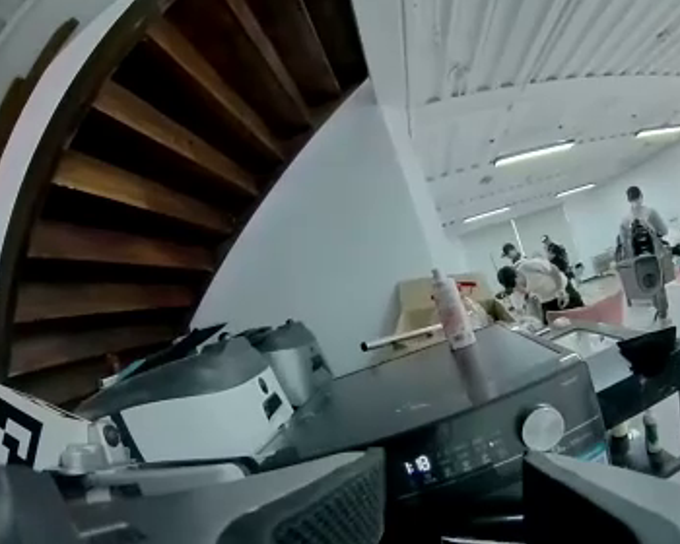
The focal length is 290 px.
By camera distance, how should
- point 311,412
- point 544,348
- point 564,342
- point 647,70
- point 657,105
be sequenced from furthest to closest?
point 657,105, point 647,70, point 564,342, point 311,412, point 544,348

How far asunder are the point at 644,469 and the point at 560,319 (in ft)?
3.23

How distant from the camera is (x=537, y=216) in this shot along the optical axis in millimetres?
4879

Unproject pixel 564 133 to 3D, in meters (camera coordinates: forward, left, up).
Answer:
(3.186, -2.973, 2.134)

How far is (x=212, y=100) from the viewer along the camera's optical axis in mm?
1285

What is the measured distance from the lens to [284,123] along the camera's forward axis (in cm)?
182.4

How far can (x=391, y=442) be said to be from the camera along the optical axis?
0.35 m

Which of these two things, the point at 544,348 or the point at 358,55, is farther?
the point at 358,55

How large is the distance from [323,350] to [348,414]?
1.40 m

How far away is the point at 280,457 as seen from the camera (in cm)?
44.1

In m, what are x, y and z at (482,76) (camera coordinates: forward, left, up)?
(2.154, -1.101, 1.768)

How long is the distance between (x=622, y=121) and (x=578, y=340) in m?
4.23

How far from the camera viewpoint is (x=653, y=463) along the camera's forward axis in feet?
1.77

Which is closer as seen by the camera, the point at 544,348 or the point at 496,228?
the point at 544,348

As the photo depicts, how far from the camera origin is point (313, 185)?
1.95 m

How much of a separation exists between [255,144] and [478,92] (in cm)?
206.0

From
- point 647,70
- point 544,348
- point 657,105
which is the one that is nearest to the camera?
point 544,348

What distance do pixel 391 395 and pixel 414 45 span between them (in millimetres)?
1889

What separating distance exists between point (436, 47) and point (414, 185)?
1043 millimetres

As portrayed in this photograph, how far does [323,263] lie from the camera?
1.92 metres

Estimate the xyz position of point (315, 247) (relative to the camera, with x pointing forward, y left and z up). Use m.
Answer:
(1.933, 0.154, 0.153)

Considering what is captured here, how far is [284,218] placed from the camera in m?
1.97

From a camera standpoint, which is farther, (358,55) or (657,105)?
(657,105)
